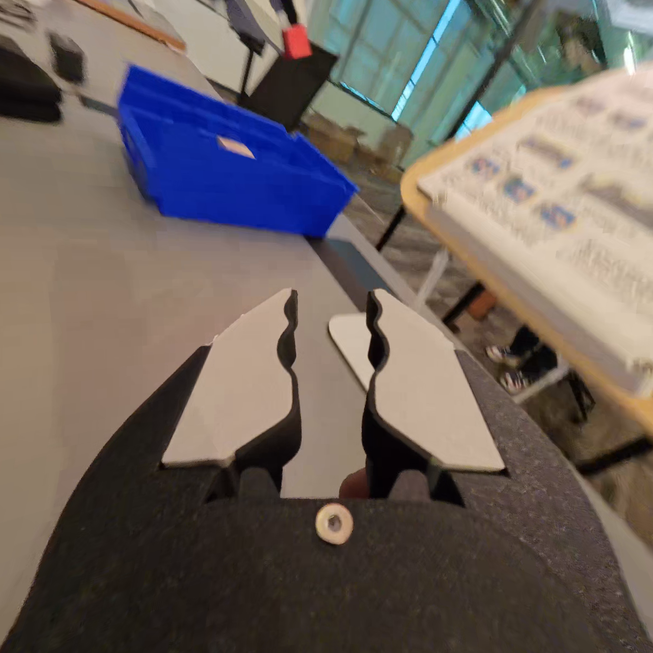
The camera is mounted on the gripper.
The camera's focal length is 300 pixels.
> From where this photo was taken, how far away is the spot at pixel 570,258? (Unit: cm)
It's roughly 23.6 centimetres from the lens.
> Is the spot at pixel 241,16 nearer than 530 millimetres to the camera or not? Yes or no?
Yes
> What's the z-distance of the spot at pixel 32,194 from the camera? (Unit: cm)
Looks like 29.6 centimetres.
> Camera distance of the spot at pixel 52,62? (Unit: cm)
The spot at pixel 52,62 sits about 63.7 centimetres away.
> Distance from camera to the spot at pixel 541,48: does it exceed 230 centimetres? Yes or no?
Yes
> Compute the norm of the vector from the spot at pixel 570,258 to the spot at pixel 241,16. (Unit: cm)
I'd say 36.7 centimetres.
